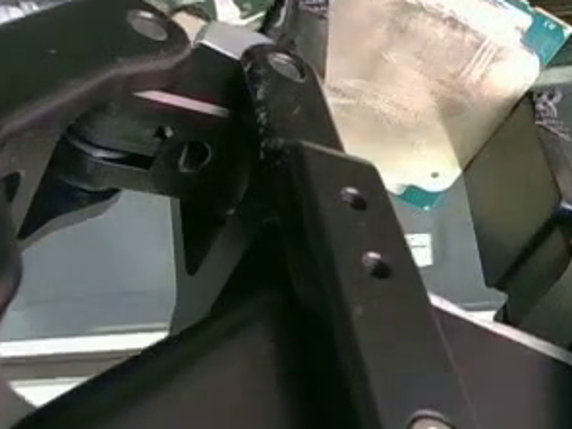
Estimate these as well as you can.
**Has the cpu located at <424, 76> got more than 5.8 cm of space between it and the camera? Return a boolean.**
true

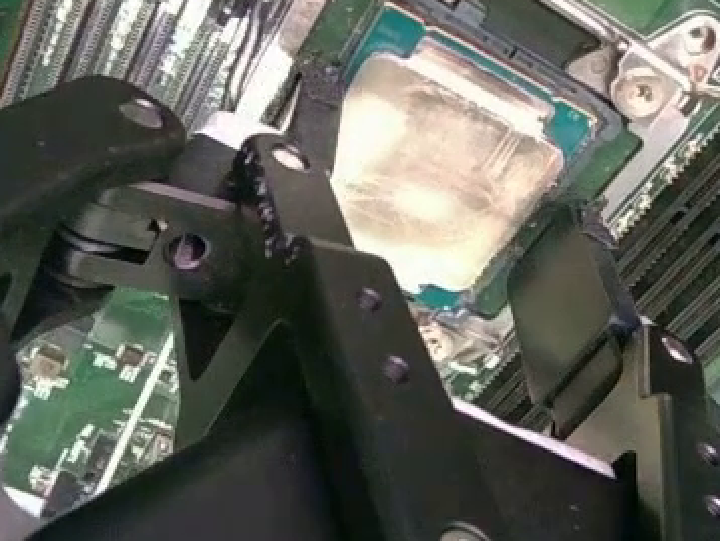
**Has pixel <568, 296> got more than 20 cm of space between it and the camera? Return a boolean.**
false

